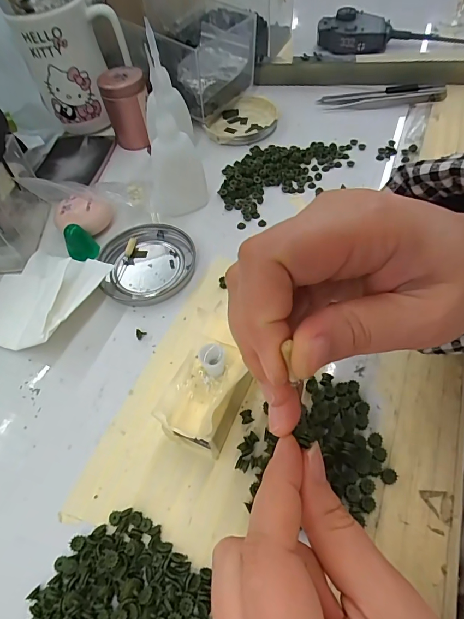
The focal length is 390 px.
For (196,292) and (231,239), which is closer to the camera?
(196,292)

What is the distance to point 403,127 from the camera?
389 mm

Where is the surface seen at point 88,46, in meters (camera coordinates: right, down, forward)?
(-0.142, -0.262, 0.385)

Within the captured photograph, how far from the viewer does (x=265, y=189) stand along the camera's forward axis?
351 mm

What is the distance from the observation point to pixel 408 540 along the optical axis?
0.638ft

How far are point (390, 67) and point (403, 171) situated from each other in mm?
308

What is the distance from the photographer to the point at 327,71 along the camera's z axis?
0.437m

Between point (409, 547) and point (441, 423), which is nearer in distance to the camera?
point (409, 547)

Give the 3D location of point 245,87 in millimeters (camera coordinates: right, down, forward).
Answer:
(15, -252, 440)

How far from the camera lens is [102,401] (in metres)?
0.254

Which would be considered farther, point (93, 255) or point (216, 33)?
point (216, 33)

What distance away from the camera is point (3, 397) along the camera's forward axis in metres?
0.261

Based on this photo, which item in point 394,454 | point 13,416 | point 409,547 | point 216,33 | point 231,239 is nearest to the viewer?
point 409,547

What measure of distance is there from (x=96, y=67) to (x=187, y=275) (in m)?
0.263

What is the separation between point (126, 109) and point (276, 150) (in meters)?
0.153

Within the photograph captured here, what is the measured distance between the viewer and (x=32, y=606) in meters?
0.190

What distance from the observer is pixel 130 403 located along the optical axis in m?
0.250

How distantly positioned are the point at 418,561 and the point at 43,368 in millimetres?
250

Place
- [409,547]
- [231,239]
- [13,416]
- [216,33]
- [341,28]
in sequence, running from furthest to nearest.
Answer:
[341,28]
[216,33]
[231,239]
[13,416]
[409,547]

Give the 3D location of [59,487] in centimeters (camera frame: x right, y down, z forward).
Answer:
(-10.1, 10.4, 22.6)

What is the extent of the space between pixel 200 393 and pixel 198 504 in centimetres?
6.1

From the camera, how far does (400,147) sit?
37.1cm

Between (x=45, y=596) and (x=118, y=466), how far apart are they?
0.066 m
